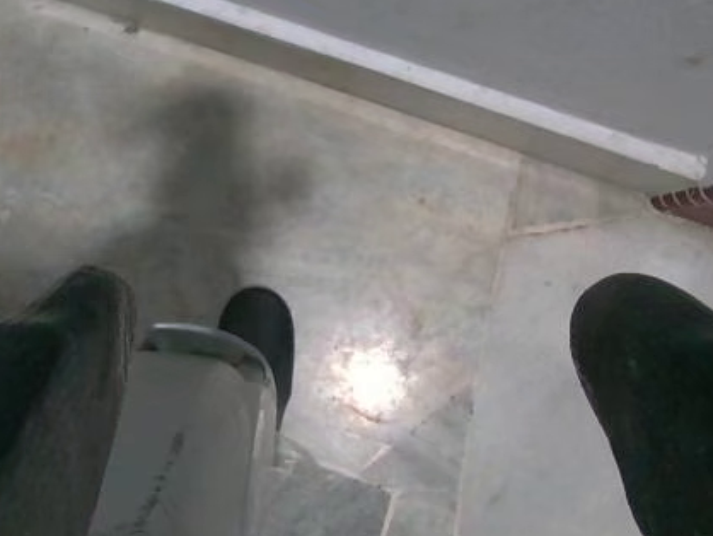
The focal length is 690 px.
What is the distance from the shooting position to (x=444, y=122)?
628 mm

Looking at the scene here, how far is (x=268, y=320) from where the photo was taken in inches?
24.08

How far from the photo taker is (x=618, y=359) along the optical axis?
0.297 feet

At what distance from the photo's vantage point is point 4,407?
0.201ft

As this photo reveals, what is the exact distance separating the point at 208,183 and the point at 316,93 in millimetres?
130

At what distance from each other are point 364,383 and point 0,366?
0.579 meters

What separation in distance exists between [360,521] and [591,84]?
0.415 meters

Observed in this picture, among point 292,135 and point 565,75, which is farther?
point 292,135

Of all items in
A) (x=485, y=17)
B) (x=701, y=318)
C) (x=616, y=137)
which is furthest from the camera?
(x=616, y=137)

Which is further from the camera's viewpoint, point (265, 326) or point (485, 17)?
point (265, 326)

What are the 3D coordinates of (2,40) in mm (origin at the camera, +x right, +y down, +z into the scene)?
(-330, -213, 612)

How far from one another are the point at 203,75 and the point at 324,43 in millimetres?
141

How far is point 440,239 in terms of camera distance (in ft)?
2.117

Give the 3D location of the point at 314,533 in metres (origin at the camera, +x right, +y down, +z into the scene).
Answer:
(-0.038, 0.241, 0.622)

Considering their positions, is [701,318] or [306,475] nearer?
[701,318]

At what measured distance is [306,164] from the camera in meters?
0.634

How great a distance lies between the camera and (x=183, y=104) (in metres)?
0.625

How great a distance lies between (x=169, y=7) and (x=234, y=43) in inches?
2.52

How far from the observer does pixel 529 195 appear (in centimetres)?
65.4

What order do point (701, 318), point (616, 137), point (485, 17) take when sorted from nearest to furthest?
1. point (701, 318)
2. point (485, 17)
3. point (616, 137)

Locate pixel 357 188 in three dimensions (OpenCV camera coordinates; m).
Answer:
(0.000, -0.074, 0.639)

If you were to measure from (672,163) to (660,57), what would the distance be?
0.178m

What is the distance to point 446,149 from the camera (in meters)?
0.646
